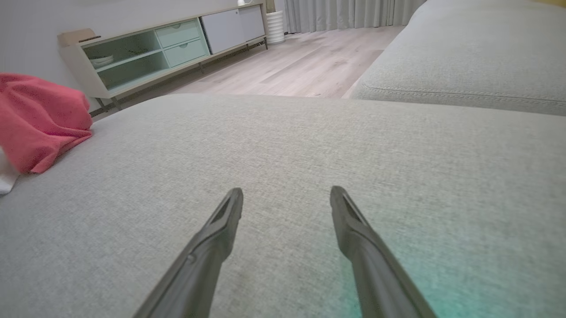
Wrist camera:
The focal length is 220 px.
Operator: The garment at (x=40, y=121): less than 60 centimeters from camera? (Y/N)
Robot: Y
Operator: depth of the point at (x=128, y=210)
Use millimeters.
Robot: 157 millimeters
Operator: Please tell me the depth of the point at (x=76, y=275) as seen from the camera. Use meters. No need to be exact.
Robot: 0.12 meters
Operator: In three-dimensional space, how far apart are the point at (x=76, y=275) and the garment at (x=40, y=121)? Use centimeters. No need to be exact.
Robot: 27 centimeters
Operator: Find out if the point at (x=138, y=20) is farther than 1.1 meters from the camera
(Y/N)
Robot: Y
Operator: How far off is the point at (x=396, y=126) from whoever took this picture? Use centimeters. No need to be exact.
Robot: 19 centimeters
